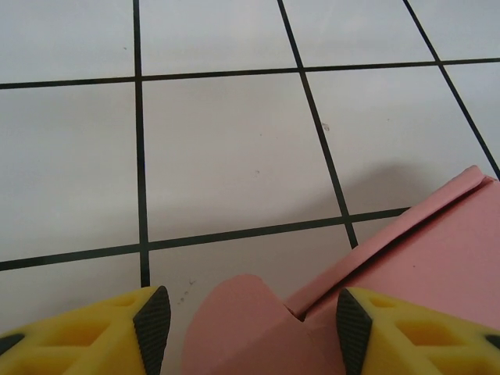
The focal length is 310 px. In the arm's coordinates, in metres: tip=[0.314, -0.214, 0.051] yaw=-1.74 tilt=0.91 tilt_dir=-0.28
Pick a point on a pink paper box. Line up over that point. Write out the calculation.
Pink paper box: at (434, 259)
Spot straight below the gripper: (238, 311)
Offset right in the picture ≈ 0.065 m
Offset up in the picture ≈ 0.014 m
Picture right, in the arm's axes = (cos(yaw), sin(yaw)) = (cos(-1.74), sin(-1.74)) = (-0.168, -0.986)
Picture up, in the arm's axes = (-sin(yaw), cos(yaw)) = (0.986, -0.168)
Move = offset right × picture right + offset up × picture up = 0.065 × (-0.168, -0.986) + 0.014 × (0.986, -0.168) = (0.003, -0.066) m
New position = tip + move = (0.314, -0.214) + (0.003, -0.066) = (0.317, -0.280) m
Distance to move = √(0.003² + (-0.066)²) = 0.066 m
Lined up before the move (within 0.02 m)? 0.066 ≥ 0.02, so no
